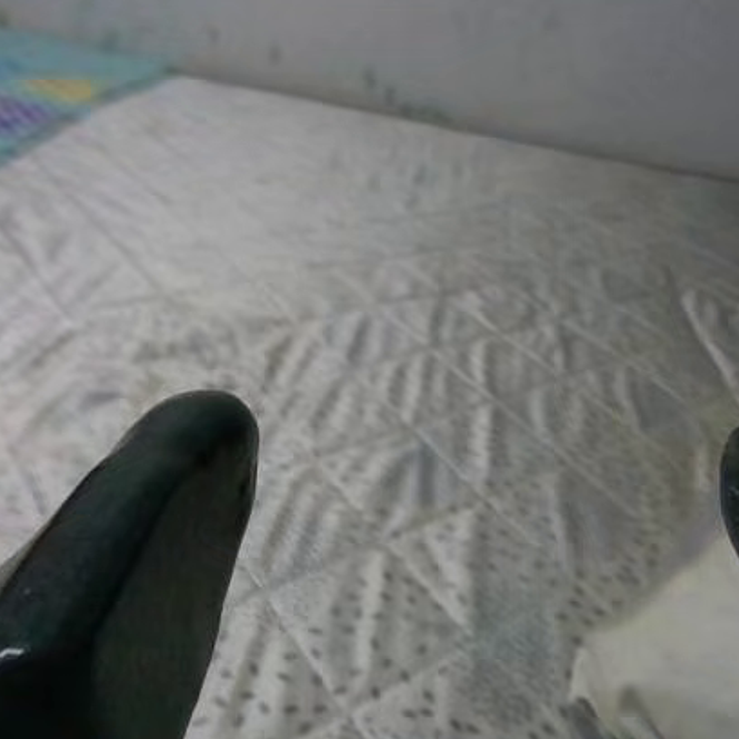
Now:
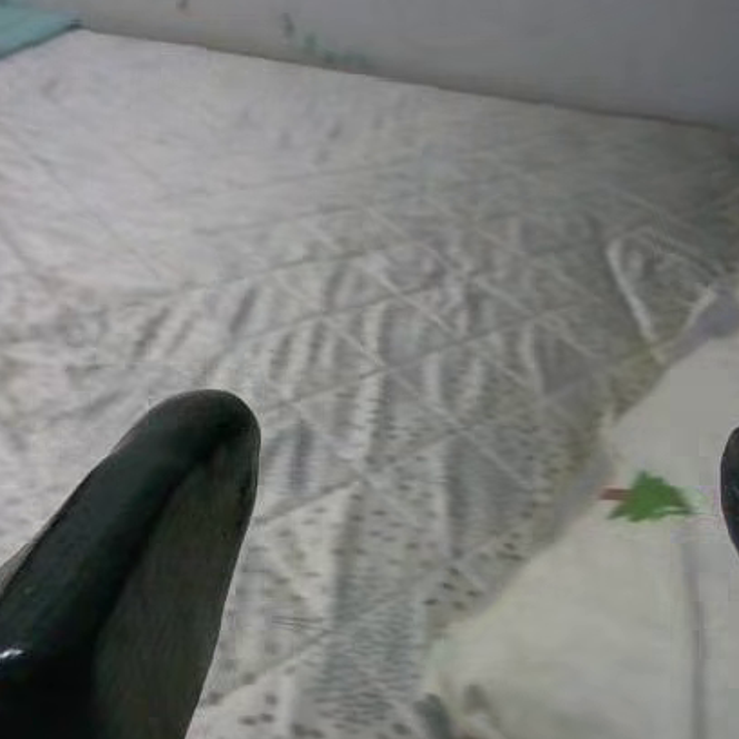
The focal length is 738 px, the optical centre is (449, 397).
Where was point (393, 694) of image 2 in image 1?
[539, 698]
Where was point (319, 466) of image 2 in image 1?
[444, 487]
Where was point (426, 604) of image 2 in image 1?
[557, 618]
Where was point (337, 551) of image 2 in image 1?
[470, 565]
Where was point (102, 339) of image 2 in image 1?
[233, 361]
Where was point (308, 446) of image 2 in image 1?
[432, 468]
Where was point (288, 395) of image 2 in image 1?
[409, 420]
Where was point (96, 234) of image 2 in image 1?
[216, 264]
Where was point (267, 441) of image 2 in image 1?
[393, 460]
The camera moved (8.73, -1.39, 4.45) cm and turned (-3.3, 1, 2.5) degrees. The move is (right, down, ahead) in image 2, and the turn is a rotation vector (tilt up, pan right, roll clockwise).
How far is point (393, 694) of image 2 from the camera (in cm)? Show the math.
Same point in image 1: (539, 698)
Lens distortion: small
Corrected for the turn = (539, 698) rotated by (3.3, -1, -2.5) degrees = (536, 645)
Disparity in x = 536 - 393 = 143 px
Pixels from centre = 536 - 449 = 87 px
Depth = (focal length * move right - pixels from centre * move ahead) / disparity = (738 * 8.73 - 87 * 4.45) / 143 = (6442.74 - 387.15) / 143 = 6055.59 / 143 = 42.3 cm
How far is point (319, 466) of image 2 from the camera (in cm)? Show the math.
Same point in image 1: (444, 487)
Lens distortion: small
Corrected for the turn = (444, 487) rotated by (3.3, -1, -2.5) degrees = (434, 445)
Disparity in x = 434 - 319 = 115 px
Pixels from centre = 434 - 449 = -15 px
Depth = (focal length * move right - pixels from centre * move ahead) / disparity = (738 * 8.73 - (-15) * 4.45) / 115 = (6442.74 - (-66.75)) / 115 = 6509.49 / 115 = 56.6 cm
